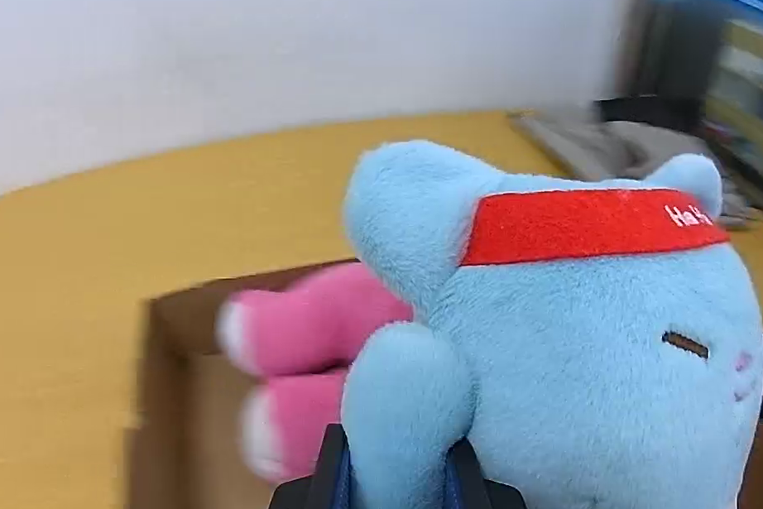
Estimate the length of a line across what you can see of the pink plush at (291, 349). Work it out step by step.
Real size ≈ 14.6 cm
Edges: (241, 429), (347, 263)
Apparent size = √((347 - 241)² + (429 - 263)²) = 197 px
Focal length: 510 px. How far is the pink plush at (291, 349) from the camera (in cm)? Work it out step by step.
Distance = focal length · real size / apparent size = 510 · 14.6 / 197 = 37.8 cm
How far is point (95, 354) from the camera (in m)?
0.44
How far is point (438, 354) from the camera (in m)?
0.11
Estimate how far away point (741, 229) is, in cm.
67.6
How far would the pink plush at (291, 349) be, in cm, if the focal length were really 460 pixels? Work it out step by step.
Distance = focal length · real size / apparent size = 460 · 14.6 / 197 = 34.1 cm
